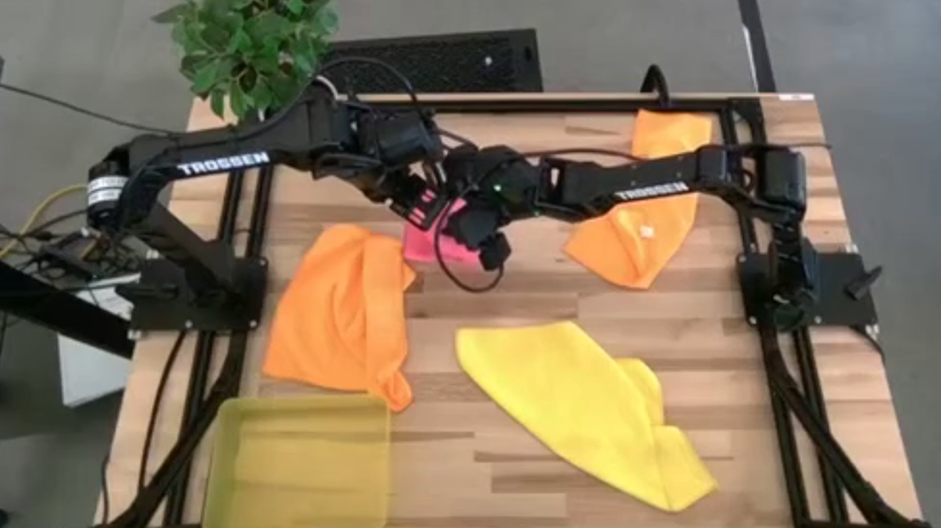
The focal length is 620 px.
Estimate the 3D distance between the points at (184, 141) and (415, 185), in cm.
28.8
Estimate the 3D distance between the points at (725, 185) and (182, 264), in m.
0.722
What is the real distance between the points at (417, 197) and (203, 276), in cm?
34.6
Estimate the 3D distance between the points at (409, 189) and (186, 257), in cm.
31.7
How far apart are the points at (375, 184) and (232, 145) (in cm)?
17.8
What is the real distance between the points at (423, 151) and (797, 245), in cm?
51.4
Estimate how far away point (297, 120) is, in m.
0.663
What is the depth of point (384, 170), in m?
0.766
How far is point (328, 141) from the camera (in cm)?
65.0
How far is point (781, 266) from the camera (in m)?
0.886
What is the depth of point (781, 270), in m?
0.890
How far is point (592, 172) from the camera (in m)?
0.805
